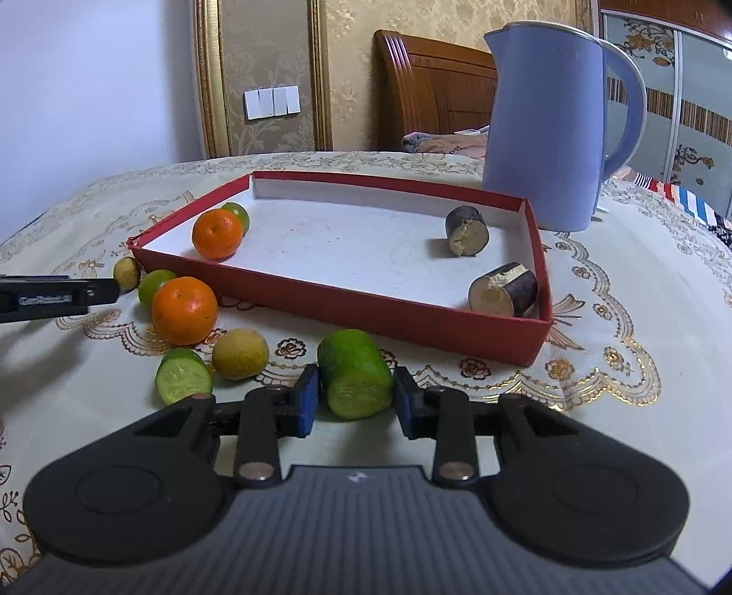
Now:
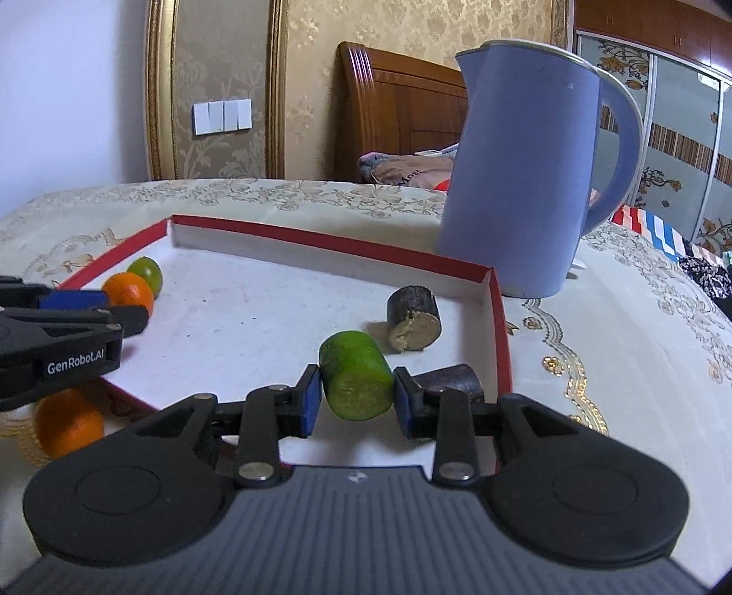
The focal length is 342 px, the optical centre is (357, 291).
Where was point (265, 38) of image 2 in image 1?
[306, 29]
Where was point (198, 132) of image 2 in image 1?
[250, 117]
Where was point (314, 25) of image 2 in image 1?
[350, 15]
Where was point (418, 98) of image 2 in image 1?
[454, 80]
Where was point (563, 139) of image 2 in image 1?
[575, 98]
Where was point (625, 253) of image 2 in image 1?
[648, 208]
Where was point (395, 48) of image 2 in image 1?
[428, 34]
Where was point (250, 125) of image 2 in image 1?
[298, 109]
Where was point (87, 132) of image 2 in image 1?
[142, 121]
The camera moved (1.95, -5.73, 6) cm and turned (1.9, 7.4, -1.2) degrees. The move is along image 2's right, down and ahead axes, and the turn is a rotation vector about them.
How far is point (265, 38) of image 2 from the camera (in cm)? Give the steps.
Match in image 1: (306, 29)
Lens distortion: too large to triangulate
Depth ≈ 76.1 cm
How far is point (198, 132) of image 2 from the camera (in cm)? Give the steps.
Match in image 1: (250, 117)
Lens distortion: too large to triangulate
Depth ≈ 78.4 cm
